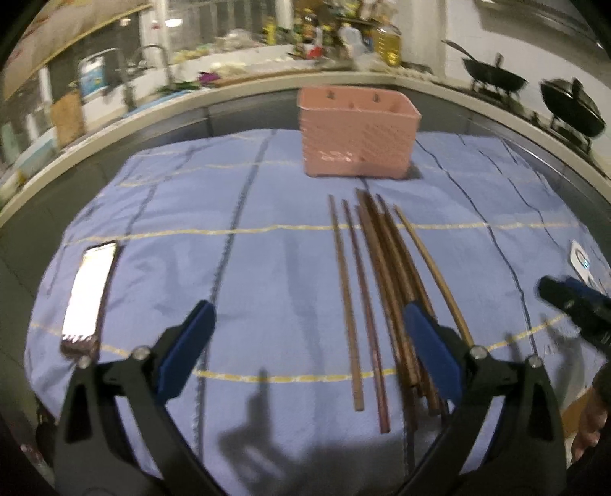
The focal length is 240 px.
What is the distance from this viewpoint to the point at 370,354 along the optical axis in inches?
6.46

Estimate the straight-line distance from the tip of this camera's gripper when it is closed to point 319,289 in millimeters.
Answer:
75

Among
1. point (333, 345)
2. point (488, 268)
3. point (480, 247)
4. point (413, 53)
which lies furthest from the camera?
point (413, 53)

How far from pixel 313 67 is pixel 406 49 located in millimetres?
730

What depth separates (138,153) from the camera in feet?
1.50

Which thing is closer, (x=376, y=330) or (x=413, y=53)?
(x=376, y=330)

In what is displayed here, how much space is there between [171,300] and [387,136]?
31.7 centimetres

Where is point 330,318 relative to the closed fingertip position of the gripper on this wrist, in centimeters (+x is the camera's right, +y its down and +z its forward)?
(1.7, 2.9, 5.5)

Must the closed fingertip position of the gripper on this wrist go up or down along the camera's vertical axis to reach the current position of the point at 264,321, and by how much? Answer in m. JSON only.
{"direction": "down", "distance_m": 0.031}

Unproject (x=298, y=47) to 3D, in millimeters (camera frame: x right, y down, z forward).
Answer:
(-59, -1007, 917)

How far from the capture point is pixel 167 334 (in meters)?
0.08

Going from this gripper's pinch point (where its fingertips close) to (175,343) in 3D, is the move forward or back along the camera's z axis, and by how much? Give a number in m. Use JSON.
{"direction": "back", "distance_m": 0.056}

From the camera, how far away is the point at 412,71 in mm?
795

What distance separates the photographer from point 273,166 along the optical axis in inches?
13.84

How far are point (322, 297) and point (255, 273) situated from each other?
0.07m

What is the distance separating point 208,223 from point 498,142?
74.5 centimetres

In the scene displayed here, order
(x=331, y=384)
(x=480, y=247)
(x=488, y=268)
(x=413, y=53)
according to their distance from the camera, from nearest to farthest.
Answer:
(x=331, y=384) → (x=488, y=268) → (x=480, y=247) → (x=413, y=53)

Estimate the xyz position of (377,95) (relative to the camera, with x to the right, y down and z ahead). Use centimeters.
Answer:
(10.8, -23.2, 31.1)

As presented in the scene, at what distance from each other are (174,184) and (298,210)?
0.698 feet

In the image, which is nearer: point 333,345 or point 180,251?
point 333,345

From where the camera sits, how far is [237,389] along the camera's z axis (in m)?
0.15

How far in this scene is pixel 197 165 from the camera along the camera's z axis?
1.208 ft

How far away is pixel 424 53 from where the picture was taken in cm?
88.1

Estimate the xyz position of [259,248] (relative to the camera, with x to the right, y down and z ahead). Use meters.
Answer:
(-0.050, 0.008, 0.235)

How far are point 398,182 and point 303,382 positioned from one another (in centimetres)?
28.3

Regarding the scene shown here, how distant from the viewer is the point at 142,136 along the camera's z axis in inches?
19.66
